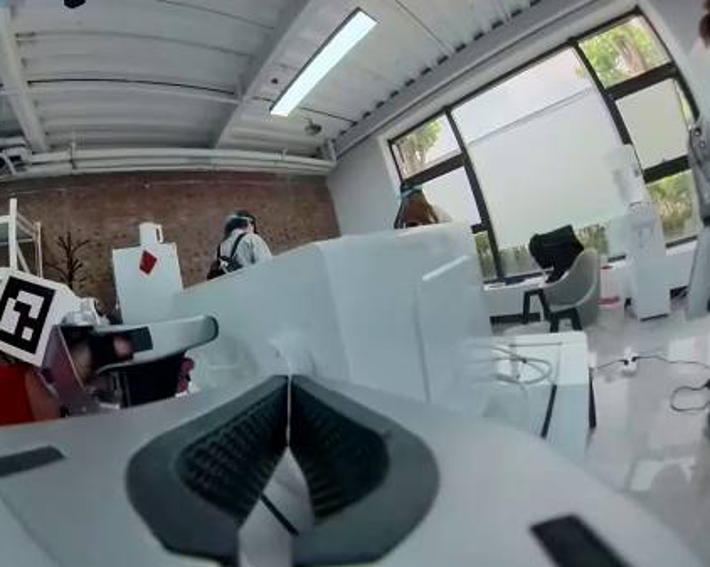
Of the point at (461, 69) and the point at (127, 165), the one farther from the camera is the point at (461, 69).
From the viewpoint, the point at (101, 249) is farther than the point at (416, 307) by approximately 1.42 meters.
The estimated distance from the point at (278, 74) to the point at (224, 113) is 0.70 meters.
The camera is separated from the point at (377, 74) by 2.23 meters.
